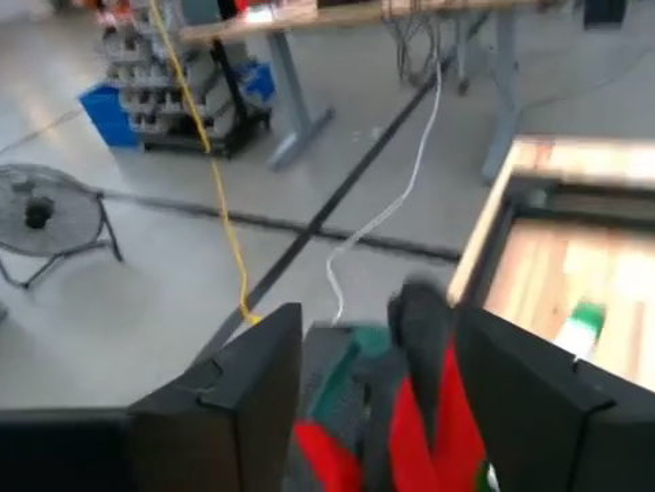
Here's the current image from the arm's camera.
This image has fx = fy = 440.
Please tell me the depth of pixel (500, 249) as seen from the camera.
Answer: 0.482m.
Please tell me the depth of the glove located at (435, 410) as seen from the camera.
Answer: 0.187m.
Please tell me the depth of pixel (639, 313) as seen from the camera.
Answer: 0.387m.
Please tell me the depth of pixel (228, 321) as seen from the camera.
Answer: 1.741m.
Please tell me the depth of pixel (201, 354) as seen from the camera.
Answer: 1.652m.
